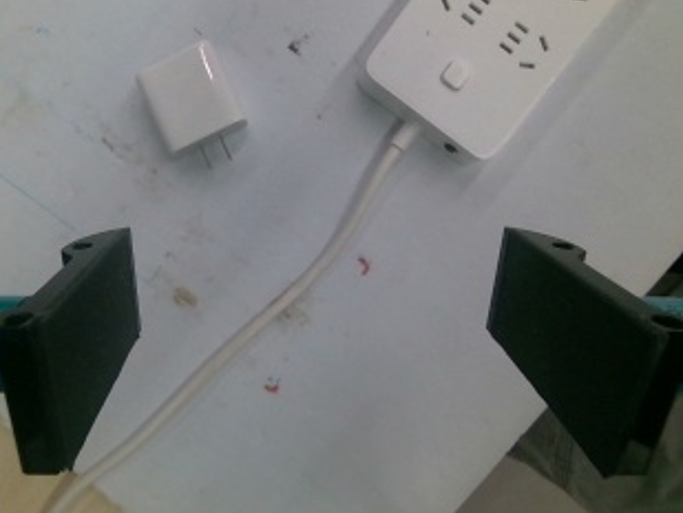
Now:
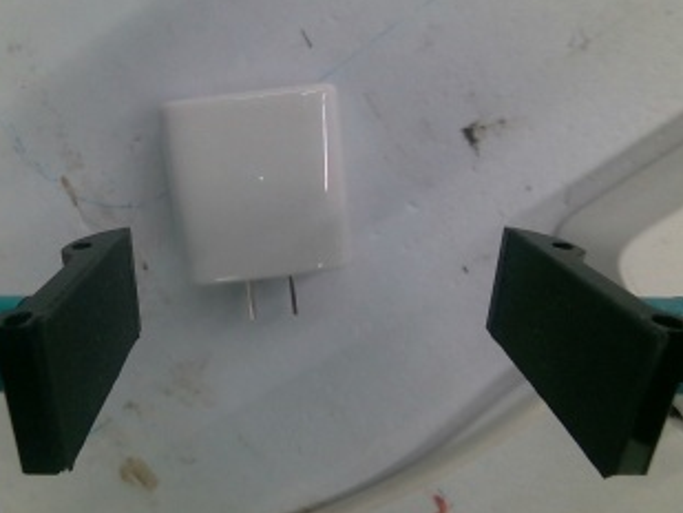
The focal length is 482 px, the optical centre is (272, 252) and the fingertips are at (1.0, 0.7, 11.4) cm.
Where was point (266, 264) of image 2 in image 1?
[200, 129]
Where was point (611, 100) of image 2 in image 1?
[356, 7]
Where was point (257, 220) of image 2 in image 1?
[190, 110]
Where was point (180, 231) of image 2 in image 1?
[159, 129]
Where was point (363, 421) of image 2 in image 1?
[298, 222]
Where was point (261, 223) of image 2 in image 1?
[192, 111]
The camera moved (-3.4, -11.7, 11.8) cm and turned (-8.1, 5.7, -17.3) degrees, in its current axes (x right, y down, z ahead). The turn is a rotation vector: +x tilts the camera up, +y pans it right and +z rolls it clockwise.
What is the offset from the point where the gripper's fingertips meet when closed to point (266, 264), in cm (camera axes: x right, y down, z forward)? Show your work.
Same point in image 1: (200, 129)
Lens distortion: small
Corrected for the turn = (200, 129) rotated by (8.1, -5.7, 17.3) degrees = (199, 27)
Shift in y = 27 − 264 = -237 px
Pixels from centre = 27 − 252 = -225 px
Depth = (focal length × move down − pixels from centre × move ahead) / shift = (482 × (-11.7) − (-225) × 11.8) / (-237) = (-5639.4 − (-2655)) / (-237) = -2984.4 / (-237) = 12.6 cm
Right of the camera = (x − centre x) × depth / focal length = (266 − 272) × 12.6 / 482 = -0.2 cm
Down from the camera = (y − centre y) × depth / focal length = (264 − 252) × 12.6 / 482 = 0.3 cm
Offset = (right, down, depth) − fingertips = (-0.2, 0.3, 12.6) − (1.0, 0.7, 11.4) = (-1.2, -0.4, 1.2) cm
Between the fingers? maybe
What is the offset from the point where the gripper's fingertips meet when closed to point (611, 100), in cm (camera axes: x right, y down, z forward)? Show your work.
Same point in image 1: (356, 7)
Lens distortion: small
Corrected for the turn = (356, 7) rotated by (8.1, -5.7, 17.3) degrees = (396, -46)
Shift in x = 396 − 611 = -215 px
Pixels from centre = 396 − 272 = 124 px
Depth = (focal length × move right − pixels from centre × move ahead) / shift = (482 × (-3.4) − 124 × 11.8) / (-215) = (-1638.8 − 1463.2) / (-215) = -3102 / (-215) = 14.4 cm
Right of the camera ≈ 10.3 cm
Down from the camera ≈ -4.6 cm
Offset = (right, down, depth) − fingertips = (10.3, -4.6, 14.4) − (1.0, 0.7, 11.4) = (9.3, -5.3, 3.0) cm
Between the fingers? no
